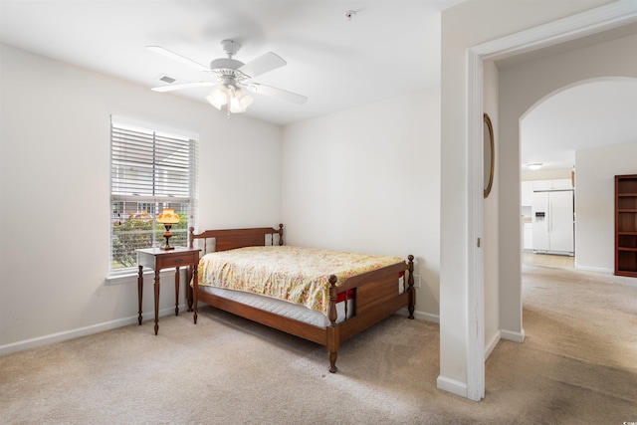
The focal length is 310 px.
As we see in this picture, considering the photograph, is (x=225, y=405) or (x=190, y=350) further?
(x=190, y=350)

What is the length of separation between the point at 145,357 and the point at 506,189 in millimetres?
3538

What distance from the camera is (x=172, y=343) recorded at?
2.88 metres

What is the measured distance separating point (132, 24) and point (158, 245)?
232cm

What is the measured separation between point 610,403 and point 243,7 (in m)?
3.51

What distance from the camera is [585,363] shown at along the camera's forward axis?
8.11 feet

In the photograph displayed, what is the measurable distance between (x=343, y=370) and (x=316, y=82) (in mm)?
2786

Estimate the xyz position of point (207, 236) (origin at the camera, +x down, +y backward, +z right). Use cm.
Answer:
(31, -398, -142)

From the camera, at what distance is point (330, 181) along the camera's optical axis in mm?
4441

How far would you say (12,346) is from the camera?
2.65 metres

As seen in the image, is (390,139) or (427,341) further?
(390,139)

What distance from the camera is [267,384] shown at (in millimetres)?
2199

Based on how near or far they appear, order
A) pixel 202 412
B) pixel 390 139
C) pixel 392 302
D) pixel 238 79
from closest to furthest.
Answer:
pixel 202 412, pixel 238 79, pixel 392 302, pixel 390 139

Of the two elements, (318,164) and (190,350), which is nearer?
(190,350)

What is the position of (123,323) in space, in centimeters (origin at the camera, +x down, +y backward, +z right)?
(118, -331, -207)

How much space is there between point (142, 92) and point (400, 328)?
3803mm

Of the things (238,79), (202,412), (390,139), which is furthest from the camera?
(390,139)

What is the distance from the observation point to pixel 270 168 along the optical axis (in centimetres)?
491

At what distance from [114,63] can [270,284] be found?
2531 mm

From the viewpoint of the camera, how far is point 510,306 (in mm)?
2930

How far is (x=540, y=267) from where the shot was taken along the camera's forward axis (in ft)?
22.9

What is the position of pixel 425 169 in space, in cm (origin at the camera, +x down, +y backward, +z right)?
(-49, -356, 122)

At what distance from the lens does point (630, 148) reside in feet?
20.1
